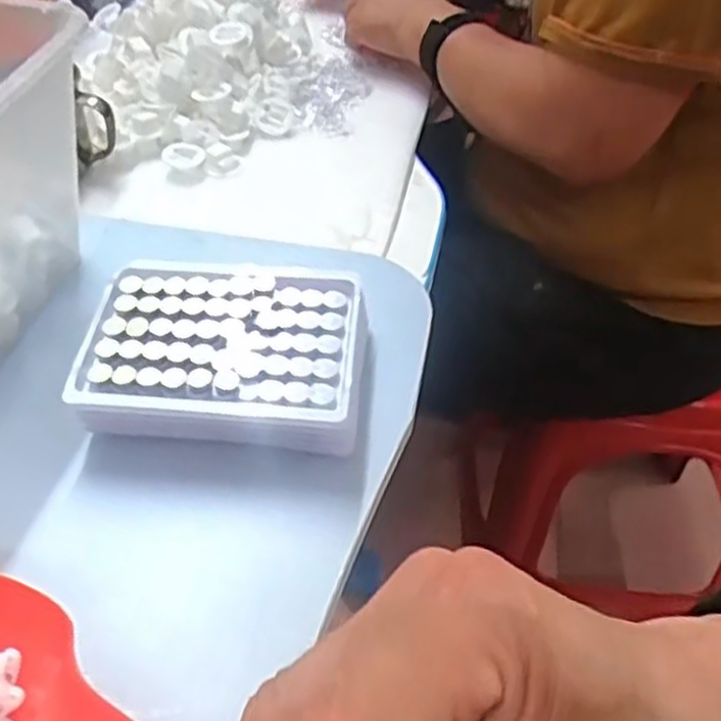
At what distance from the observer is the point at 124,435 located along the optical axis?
385mm

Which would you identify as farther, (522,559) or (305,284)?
(522,559)

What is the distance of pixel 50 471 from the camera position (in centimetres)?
38.5

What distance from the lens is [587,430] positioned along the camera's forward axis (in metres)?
0.796

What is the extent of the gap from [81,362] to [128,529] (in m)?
0.080

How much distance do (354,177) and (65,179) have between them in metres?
0.262

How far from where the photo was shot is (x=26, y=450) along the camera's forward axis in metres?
0.393

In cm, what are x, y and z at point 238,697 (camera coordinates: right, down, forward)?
(-4.7, 12.9, 32.2)

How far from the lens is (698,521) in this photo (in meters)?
1.279

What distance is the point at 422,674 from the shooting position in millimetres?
168

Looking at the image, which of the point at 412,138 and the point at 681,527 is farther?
the point at 681,527

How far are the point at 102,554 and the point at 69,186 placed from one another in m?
0.208

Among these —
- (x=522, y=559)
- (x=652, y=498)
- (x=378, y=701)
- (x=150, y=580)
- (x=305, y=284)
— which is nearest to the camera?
(x=378, y=701)

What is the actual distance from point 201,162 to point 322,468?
338mm

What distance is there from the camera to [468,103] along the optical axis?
2.088 feet

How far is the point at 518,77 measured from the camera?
0.582 m

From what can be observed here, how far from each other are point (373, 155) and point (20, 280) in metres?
0.325

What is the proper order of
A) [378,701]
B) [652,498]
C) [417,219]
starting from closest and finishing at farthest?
[378,701] → [417,219] → [652,498]

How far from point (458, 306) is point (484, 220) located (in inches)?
3.12

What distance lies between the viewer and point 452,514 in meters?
1.059

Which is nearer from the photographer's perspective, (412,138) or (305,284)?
(305,284)

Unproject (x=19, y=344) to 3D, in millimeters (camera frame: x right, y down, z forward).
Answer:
(-182, -9, 436)

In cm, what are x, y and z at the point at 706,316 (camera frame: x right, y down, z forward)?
(27.7, -3.6, 66.5)
